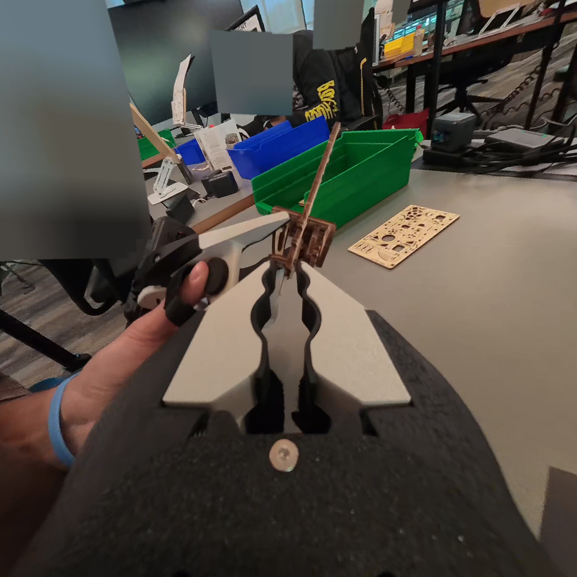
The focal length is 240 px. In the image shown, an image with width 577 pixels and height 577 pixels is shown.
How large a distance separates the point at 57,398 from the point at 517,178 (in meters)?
0.677

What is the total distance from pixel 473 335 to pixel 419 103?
414.9 centimetres

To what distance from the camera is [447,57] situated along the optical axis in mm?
2114

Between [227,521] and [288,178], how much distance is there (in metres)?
0.619

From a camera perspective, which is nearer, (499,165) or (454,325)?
(454,325)

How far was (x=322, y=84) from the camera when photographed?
3.482ft

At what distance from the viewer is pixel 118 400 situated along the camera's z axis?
64 mm

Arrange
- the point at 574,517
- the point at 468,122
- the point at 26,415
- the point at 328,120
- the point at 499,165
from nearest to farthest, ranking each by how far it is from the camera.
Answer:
the point at 574,517 → the point at 26,415 → the point at 499,165 → the point at 468,122 → the point at 328,120

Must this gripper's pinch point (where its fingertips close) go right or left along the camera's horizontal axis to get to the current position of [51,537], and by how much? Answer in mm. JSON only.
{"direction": "left", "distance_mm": 41}

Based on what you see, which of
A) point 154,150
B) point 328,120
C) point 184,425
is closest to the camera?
point 184,425

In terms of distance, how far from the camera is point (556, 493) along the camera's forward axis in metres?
0.160

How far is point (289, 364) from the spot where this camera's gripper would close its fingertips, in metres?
0.174

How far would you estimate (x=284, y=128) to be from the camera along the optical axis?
91.9cm

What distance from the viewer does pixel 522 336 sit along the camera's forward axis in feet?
0.777

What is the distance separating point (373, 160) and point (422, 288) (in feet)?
0.846

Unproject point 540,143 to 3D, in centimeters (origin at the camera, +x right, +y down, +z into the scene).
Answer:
(46.6, -26.8, 44.8)

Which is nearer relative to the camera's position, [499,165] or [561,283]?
[561,283]

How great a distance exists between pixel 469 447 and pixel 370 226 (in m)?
0.443

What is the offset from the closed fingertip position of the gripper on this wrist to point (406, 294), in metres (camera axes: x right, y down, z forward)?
(0.154, 0.022, 0.164)

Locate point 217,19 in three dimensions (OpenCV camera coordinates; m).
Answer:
(-0.836, -3.175, 2.859)

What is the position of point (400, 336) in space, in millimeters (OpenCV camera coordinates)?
(39, 17, 83)

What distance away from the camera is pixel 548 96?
2.157 m

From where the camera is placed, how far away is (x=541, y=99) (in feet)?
7.018

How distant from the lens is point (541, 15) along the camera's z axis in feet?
4.927

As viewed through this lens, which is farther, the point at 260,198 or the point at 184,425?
the point at 260,198

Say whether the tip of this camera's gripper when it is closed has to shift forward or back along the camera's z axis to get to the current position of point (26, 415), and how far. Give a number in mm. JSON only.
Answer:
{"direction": "forward", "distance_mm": 35}

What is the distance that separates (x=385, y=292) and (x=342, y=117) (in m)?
1.309
